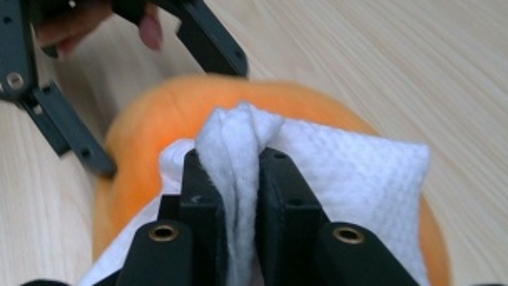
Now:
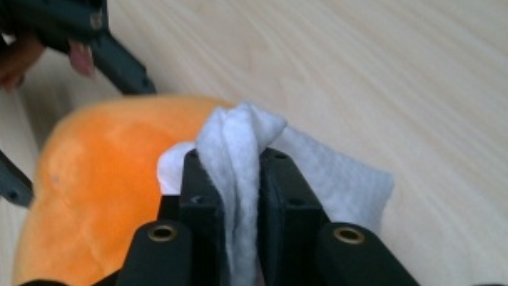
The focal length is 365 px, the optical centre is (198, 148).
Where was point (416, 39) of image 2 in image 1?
[452, 86]
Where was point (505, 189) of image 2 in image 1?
out of view
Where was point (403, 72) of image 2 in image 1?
[441, 114]
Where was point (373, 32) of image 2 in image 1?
[412, 72]
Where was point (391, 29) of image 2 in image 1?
[429, 72]
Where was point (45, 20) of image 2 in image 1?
moved
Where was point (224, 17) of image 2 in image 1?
[270, 32]
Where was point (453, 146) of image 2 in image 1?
[488, 190]
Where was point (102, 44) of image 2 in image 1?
moved
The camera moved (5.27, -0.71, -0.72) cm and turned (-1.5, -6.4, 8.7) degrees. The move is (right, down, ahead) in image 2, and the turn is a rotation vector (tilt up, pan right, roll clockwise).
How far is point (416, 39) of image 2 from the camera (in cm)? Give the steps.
Match in image 1: (452, 86)
Lens distortion: small
With the camera's turn undone = (452, 86) rotated by (1.5, 6.4, -8.7) degrees = (505, 25)
Shift in x = 505 − 416 = 89 px
Pixels from centre = 505 − 198 = 307 px
Depth = (focal length × move right − pixels from centre × move ahead) ÷ shift = (365 × 5.27 − 307 × (-0.72)) ÷ 89 = (1923.55 − (-221.04)) ÷ 89 = 2144.59 ÷ 89 = 24.1 cm
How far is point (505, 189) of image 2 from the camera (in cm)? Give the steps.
Match in image 1: out of view, so can't triangulate
Estimated depth ≈ 17.9 cm
